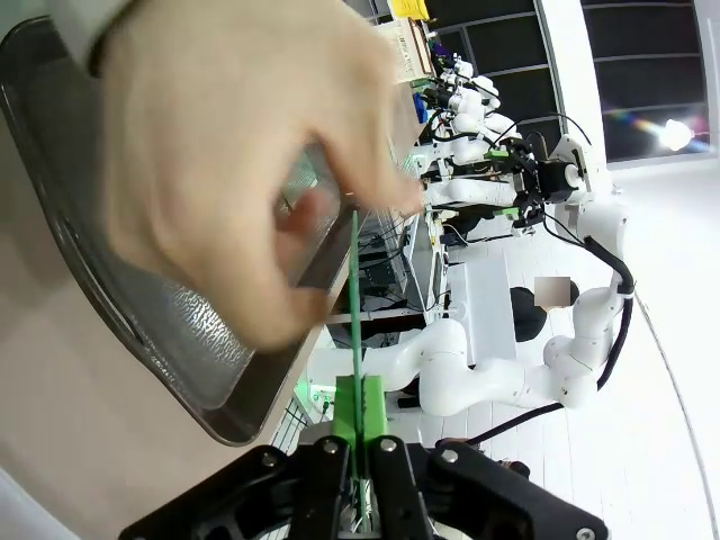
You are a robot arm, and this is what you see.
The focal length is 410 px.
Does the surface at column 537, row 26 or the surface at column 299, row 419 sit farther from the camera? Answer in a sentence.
The more distant is the surface at column 537, row 26.
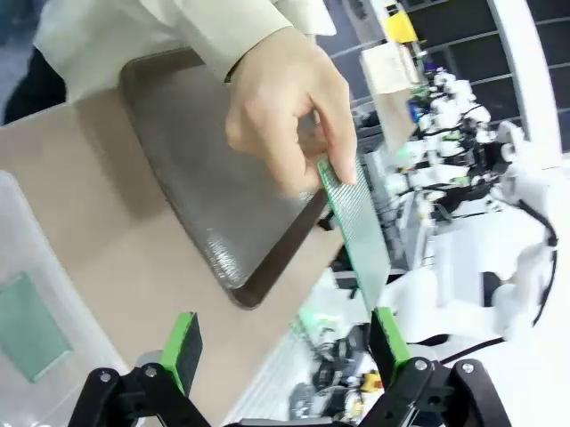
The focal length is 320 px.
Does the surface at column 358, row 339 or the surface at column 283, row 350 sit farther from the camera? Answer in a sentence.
The more distant is the surface at column 358, row 339.
